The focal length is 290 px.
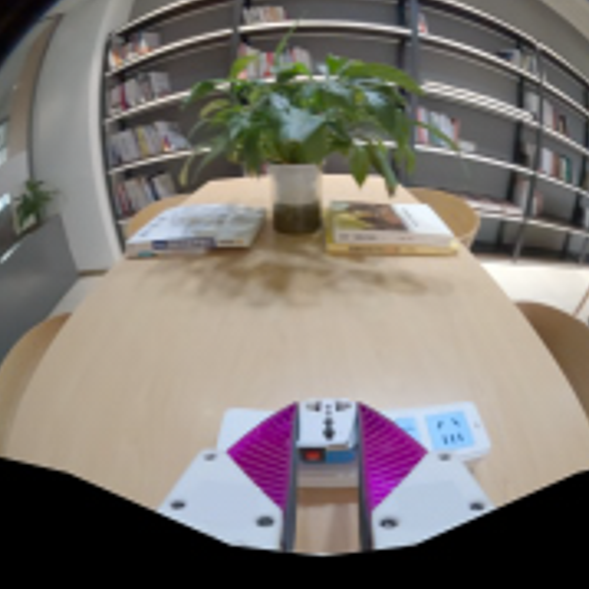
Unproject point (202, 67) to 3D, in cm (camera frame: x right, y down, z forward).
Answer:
(-71.3, -160.8, 147.5)

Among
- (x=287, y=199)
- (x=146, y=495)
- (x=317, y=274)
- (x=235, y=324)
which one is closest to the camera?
(x=146, y=495)

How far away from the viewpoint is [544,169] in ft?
4.889

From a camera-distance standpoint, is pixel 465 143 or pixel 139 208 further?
pixel 139 208

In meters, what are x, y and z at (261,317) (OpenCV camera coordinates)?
(-0.039, 0.027, 0.340)

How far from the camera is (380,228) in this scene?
1.451 feet

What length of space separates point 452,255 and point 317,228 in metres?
0.253

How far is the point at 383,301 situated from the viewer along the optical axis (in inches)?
13.89

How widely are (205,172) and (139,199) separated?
56.7cm

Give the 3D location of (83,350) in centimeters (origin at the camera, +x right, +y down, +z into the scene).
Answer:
(-28.4, 7.3, 29.9)

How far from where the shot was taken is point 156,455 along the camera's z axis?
195 mm

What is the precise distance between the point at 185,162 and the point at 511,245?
2.889 meters

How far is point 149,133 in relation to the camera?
1.610 m

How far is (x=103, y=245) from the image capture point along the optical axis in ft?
6.329

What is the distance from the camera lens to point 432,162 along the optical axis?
6.028 feet

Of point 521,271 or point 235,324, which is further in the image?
point 521,271

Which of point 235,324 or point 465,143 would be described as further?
point 465,143

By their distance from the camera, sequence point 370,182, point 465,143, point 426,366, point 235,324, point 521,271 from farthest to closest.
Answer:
point 521,271
point 465,143
point 370,182
point 235,324
point 426,366

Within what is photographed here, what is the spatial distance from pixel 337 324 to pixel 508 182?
2.521 m

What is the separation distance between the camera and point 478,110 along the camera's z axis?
4.890 feet

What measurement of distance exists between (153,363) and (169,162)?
2.137m

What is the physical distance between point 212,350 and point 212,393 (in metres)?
0.056

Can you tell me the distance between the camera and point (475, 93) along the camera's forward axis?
4.022 feet
